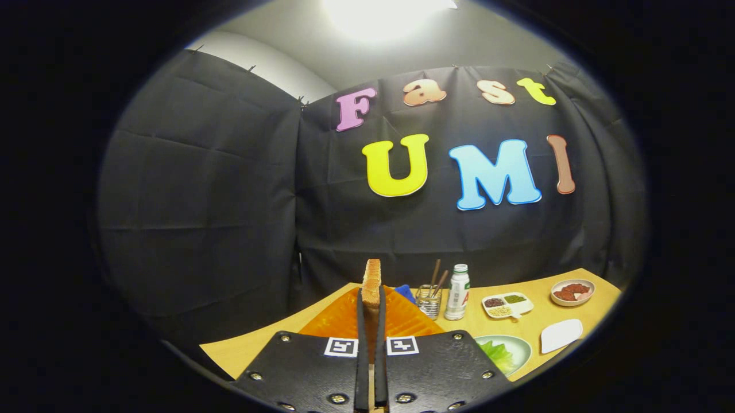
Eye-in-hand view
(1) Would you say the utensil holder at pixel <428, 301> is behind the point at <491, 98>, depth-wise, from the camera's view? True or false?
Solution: false
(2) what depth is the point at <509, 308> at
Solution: 39.3 centimeters.
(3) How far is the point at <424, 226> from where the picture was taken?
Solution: Somewhere near 74.8 centimeters.
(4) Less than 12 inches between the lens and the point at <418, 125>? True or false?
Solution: false
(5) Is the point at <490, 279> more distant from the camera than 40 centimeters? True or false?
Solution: true
